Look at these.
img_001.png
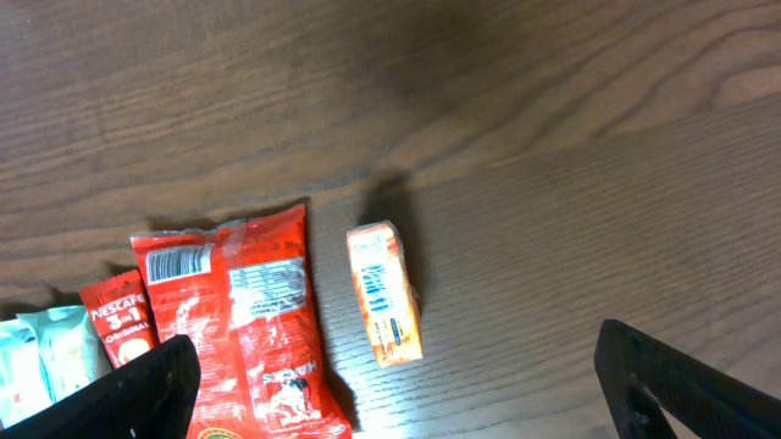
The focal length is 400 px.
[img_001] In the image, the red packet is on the left.
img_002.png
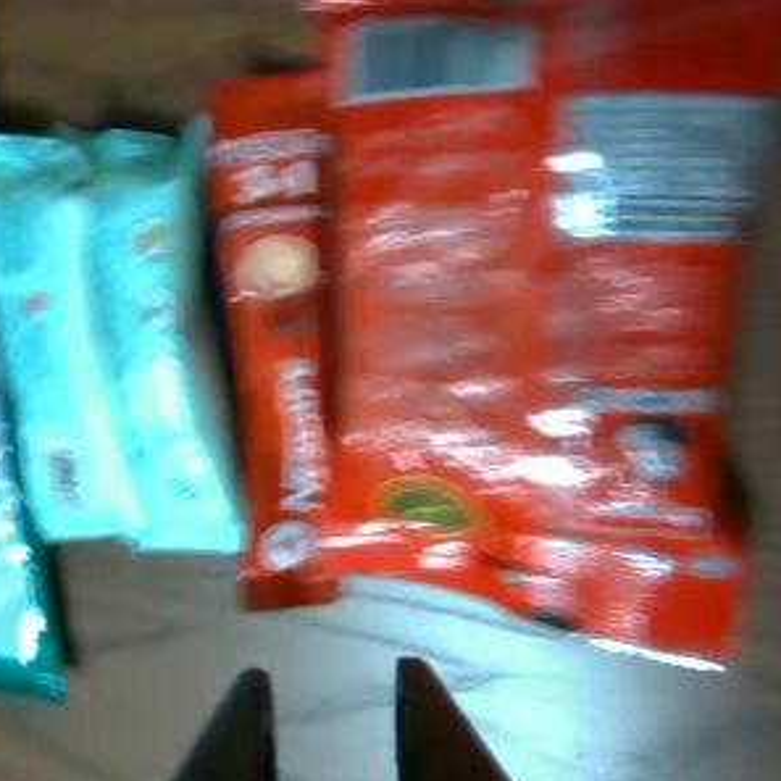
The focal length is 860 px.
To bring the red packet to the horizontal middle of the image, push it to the right.
